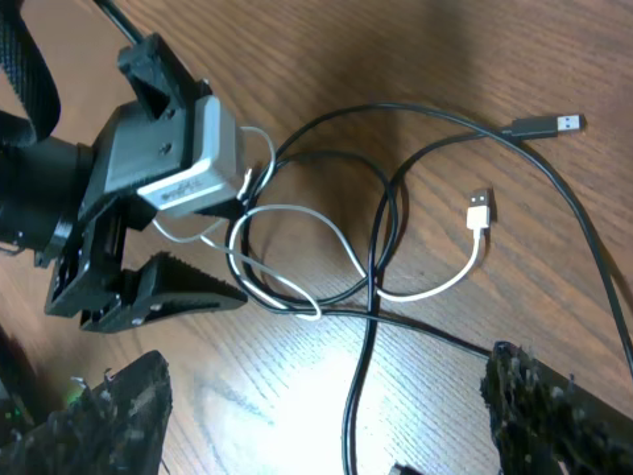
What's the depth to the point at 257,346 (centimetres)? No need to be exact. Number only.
36
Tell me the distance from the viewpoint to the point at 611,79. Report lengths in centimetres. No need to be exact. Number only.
27
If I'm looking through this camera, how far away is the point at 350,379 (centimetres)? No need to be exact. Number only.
32
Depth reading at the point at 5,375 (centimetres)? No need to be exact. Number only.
48
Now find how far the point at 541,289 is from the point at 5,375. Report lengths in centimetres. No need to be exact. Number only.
55
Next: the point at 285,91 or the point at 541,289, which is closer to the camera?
point at 541,289
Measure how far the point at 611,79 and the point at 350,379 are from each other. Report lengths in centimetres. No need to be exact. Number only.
27
